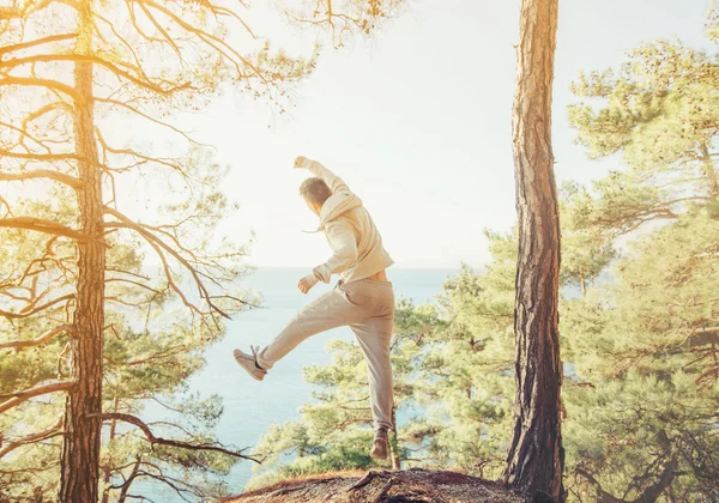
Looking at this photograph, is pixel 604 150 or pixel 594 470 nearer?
pixel 594 470

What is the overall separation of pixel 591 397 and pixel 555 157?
13.4 feet

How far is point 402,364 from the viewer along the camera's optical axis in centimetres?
911

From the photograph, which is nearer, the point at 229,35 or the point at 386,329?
the point at 386,329

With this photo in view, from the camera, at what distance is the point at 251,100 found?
12.3 feet

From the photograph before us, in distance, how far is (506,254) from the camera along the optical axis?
29.3 ft

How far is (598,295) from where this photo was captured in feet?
25.7

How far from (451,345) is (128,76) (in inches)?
355

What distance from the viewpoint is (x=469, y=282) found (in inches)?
588

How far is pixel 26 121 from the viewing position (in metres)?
3.48

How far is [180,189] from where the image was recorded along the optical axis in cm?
446

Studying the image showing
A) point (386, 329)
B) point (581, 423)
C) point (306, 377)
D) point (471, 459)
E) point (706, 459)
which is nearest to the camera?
point (386, 329)

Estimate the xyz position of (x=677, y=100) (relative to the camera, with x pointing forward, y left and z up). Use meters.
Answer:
(5.67, -3.83, 1.83)

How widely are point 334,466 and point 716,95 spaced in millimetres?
8132

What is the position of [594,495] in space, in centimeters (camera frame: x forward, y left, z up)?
(337, -169, -175)

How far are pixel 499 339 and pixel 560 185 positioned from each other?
4022 millimetres

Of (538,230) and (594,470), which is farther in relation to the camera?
(594,470)

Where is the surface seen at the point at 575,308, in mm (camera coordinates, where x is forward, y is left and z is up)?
(7469, -3432, -903)

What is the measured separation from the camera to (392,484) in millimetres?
2338

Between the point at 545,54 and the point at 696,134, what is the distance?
331cm

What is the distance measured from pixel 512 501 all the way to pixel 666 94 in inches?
228

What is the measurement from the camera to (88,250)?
131 inches

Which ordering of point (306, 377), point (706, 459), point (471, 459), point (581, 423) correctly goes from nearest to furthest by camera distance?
1. point (706, 459)
2. point (581, 423)
3. point (471, 459)
4. point (306, 377)
